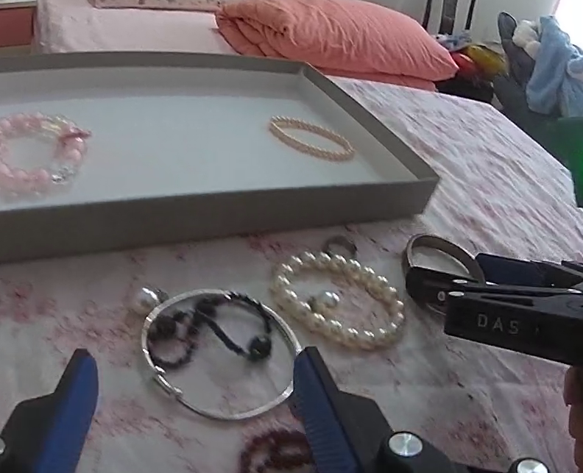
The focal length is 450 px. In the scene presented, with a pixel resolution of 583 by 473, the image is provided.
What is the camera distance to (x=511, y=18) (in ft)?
6.384

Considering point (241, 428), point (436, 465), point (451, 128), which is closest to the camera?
point (436, 465)

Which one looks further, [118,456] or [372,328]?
[372,328]

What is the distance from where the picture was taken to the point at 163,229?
0.223 metres

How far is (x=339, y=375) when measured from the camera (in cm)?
20.6

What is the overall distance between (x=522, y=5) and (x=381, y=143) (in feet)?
9.596

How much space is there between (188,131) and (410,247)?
182mm

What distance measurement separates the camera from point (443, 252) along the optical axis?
1.024ft

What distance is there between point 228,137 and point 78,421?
0.275 m

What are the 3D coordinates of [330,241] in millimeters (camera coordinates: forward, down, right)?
(276, 3, 24)

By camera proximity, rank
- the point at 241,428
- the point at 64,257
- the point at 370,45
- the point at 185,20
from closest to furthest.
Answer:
the point at 241,428 < the point at 64,257 < the point at 370,45 < the point at 185,20

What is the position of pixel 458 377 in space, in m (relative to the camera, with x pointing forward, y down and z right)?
(0.227, 0.075, 0.094)

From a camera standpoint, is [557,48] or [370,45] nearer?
[370,45]

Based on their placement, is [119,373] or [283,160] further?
[283,160]

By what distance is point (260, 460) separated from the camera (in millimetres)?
161

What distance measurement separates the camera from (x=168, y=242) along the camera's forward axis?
232mm

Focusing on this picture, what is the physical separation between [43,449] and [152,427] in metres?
0.096

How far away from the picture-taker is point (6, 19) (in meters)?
1.397

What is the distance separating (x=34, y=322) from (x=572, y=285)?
28.6cm

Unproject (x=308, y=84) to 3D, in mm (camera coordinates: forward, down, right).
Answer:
(436, -151, 21)

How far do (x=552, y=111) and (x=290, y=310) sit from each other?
2.071 metres

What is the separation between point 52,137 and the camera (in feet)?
0.891

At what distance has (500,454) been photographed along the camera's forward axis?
0.196m
